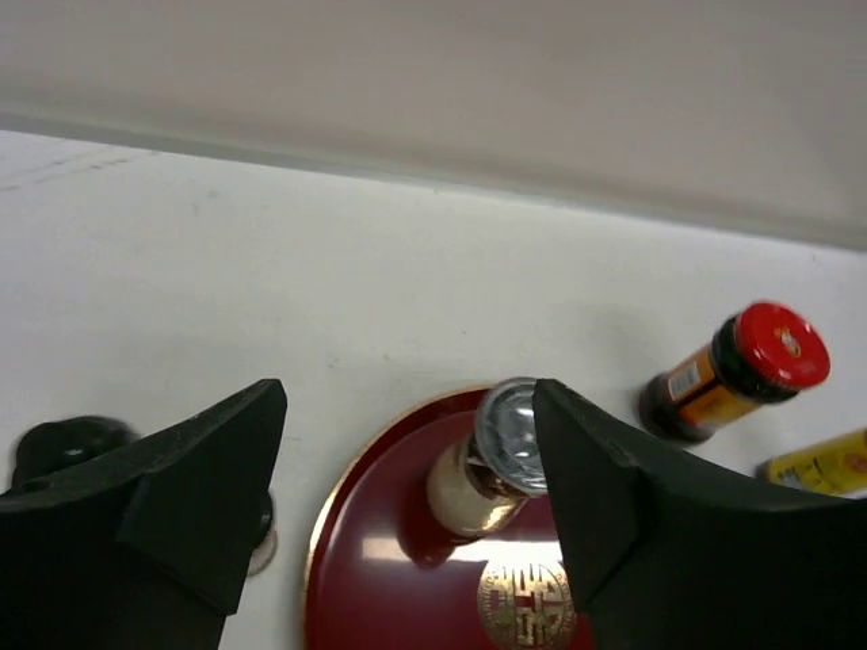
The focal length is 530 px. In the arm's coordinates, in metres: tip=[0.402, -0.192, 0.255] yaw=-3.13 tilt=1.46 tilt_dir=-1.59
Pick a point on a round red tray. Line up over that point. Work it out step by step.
Round red tray: at (393, 581)
Spot straight below the gripper: (328, 552)
Gap right in the image ~ 0.045 m
Gap up in the image ~ -0.016 m
Image right, in the arm's axes = (cos(yaw), sin(yaw)) = (cos(-3.13), sin(-3.13)) = (-1.000, -0.012)
Image up, in the arm's axes = (-sin(yaw), cos(yaw)) = (0.012, -1.000)
Move = gap right * image right + gap up * image up = 0.045 * (-1.000, -0.012) + (-0.016) * (0.012, -1.000) = (-0.045, 0.015) m
Goal = tip + move = (0.402, -0.192) + (-0.045, 0.015) = (0.357, -0.177) m
Distance to move = sqrt((-0.045)**2 + 0.015**2) = 0.047 m
Lined up to begin with (within 0.02 m)? 0.047 >= 0.02, so no
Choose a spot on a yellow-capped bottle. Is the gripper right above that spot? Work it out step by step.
Yellow-capped bottle: at (832, 466)
Spot straight below the gripper: (328, 552)
Gap right in the image ~ 0.360 m
Gap up in the image ~ 0.061 m
Image right, in the arm's axes = (cos(yaw), sin(yaw)) = (cos(-3.13), sin(-3.13)) = (-1.000, -0.012)
Image up, in the arm's axes = (-sin(yaw), cos(yaw)) = (0.012, -1.000)
Move = gap right * image right + gap up * image up = 0.360 * (-1.000, -0.012) + 0.061 * (0.012, -1.000) = (-0.359, -0.065) m
Goal = tip + move = (0.402, -0.192) + (-0.359, -0.065) = (0.043, -0.257) m
Distance to move = sqrt((-0.359)**2 + (-0.065)**2) = 0.365 m
Lined up (within 0.02 m)? 0.365 >= 0.02, so no
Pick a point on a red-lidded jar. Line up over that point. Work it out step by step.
Red-lidded jar: at (766, 355)
Spot straight below the gripper: (328, 552)
Gap right in the image ~ 0.262 m
Gap up in the image ~ 0.107 m
Image right, in the arm's axes = (cos(yaw), sin(yaw)) = (cos(-3.13), sin(-3.13)) = (-1.000, -0.012)
Image up, in the arm's axes = (-sin(yaw), cos(yaw)) = (0.012, -1.000)
Move = gap right * image right + gap up * image up = 0.262 * (-1.000, -0.012) + 0.107 * (0.012, -1.000) = (-0.261, -0.110) m
Goal = tip + move = (0.402, -0.192) + (-0.261, -0.110) = (0.141, -0.302) m
Distance to move = sqrt((-0.261)**2 + (-0.110)**2) = 0.283 m
Lined up to begin with (within 0.02 m)? 0.283 >= 0.02, so no
